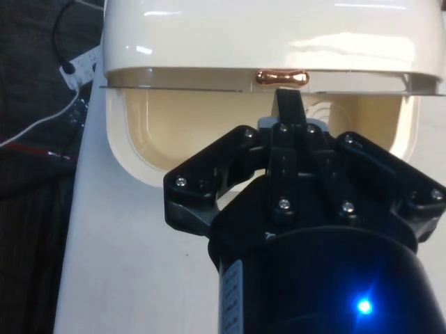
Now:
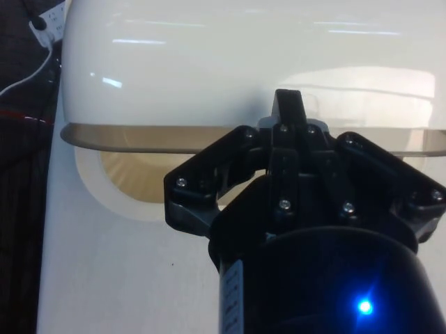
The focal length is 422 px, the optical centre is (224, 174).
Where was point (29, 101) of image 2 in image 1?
[54, 138]
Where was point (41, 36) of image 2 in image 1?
[70, 79]
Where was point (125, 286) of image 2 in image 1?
[141, 276]
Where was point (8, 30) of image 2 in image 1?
[40, 74]
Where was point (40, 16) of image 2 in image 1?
[70, 62]
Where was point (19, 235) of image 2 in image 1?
[35, 266]
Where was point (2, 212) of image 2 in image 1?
[21, 242]
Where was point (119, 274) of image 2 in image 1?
[136, 264]
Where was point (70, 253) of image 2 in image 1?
[91, 242]
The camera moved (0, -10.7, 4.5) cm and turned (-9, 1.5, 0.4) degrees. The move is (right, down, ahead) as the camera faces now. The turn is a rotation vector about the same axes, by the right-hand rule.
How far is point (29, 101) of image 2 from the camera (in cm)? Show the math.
In image 1: (54, 138)
Lens distortion: small
Corrected for the turn = (54, 138) rotated by (9, -1.5, -0.4) degrees = (36, 70)
Shift in y = 70 - 101 = -31 px
Pixels from centre = 70 - 174 = -104 px
Depth = (focal length · move down - pixels from centre · move ahead) / shift = (422 · (-10.7) - (-104) · 4.5) / (-31) = (-4515.4 - (-468)) / (-31) = -4047.4 / (-31) = 130.6 cm
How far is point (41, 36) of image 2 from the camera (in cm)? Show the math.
In image 1: (70, 79)
Lens distortion: small
Corrected for the turn = (70, 79) rotated by (9, -1.5, -0.4) degrees = (48, 6)
Shift in y = 6 - 36 = -30 px
Pixels from centre = 6 - 174 = -168 px
Depth = (focal length · move down - pixels from centre · move ahead) / shift = (422 · (-10.7) - (-168) · 4.5) / (-30) = (-4515.4 - (-756)) / (-30) = -3759.4 / (-30) = 125.3 cm
